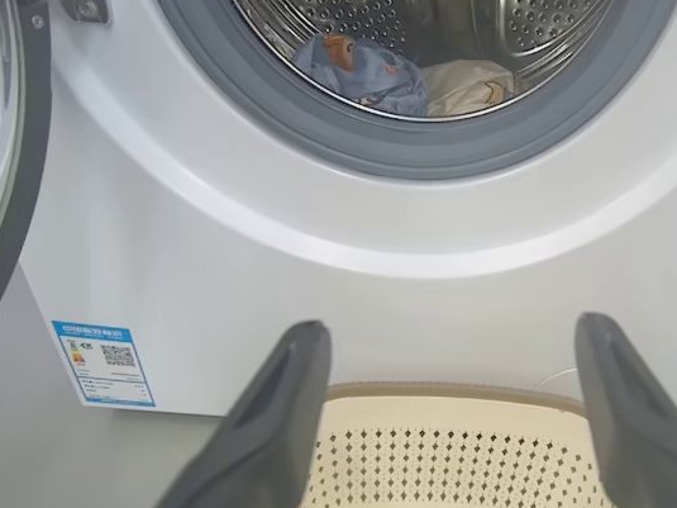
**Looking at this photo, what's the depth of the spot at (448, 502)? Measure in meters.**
About 0.551m.

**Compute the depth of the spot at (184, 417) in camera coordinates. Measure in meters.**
About 0.657m.

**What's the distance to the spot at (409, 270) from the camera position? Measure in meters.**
About 0.477m.

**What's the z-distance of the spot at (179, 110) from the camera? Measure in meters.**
About 0.435m.

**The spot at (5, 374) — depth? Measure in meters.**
About 0.711m.

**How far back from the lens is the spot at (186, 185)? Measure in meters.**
About 0.462m.

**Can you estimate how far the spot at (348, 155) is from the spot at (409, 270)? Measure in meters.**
About 0.102m.

